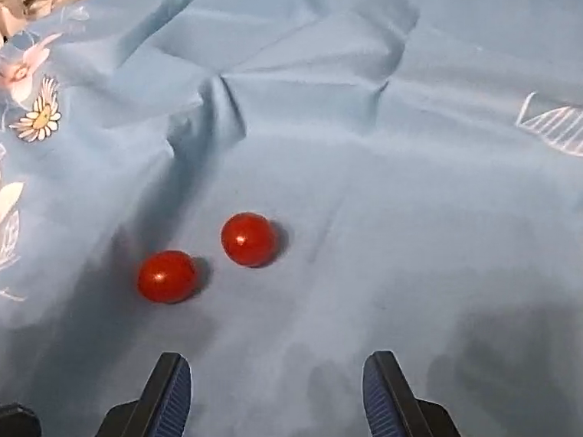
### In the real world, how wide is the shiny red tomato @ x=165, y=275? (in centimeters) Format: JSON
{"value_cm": 3.0}

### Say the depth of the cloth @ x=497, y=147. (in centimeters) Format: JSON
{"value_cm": 24.6}

